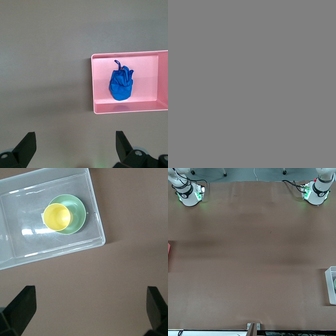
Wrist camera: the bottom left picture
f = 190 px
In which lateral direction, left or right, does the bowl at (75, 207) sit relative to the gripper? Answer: Confirmed: left.
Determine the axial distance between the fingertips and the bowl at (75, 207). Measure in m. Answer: 0.431 meters.
